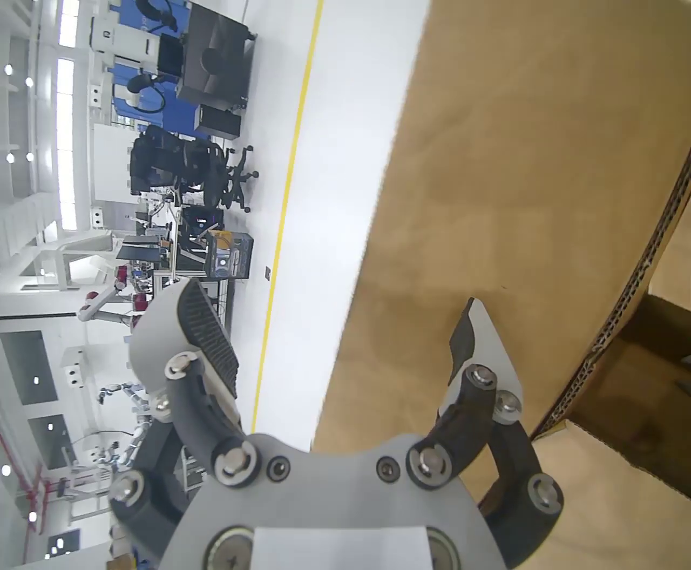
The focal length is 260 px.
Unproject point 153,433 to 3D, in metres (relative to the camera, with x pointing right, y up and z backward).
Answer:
(-0.057, -0.046, -0.077)

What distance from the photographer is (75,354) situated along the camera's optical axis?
180.18 inches

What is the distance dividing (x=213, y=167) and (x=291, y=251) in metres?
1.39

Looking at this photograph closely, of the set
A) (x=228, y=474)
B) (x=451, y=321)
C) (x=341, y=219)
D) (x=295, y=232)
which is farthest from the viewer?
(x=295, y=232)

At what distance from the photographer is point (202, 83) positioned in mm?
2582

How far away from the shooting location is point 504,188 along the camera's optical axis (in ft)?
0.37

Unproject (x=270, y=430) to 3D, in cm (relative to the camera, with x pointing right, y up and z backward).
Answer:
(-63.4, -136.6, -244.0)

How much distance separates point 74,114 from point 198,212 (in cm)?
328.9

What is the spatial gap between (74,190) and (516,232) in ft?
23.06

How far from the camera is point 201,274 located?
2868mm

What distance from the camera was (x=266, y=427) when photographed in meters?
2.50

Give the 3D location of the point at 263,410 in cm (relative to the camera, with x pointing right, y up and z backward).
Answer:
(-73.4, -123.0, -256.3)

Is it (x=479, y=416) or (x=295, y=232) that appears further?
(x=295, y=232)

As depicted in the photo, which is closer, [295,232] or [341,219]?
[341,219]

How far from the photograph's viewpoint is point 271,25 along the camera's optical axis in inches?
90.71

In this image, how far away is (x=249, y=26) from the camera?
109.68 inches

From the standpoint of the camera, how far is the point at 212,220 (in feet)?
11.65

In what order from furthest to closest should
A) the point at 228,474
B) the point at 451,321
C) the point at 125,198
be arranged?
the point at 125,198 → the point at 451,321 → the point at 228,474

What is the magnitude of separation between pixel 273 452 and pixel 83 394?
23.139 feet

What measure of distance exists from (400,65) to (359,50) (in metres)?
0.39

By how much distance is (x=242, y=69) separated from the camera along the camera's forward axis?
2.70 metres

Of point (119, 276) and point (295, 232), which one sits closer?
point (295, 232)

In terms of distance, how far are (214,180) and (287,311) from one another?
1.61 metres
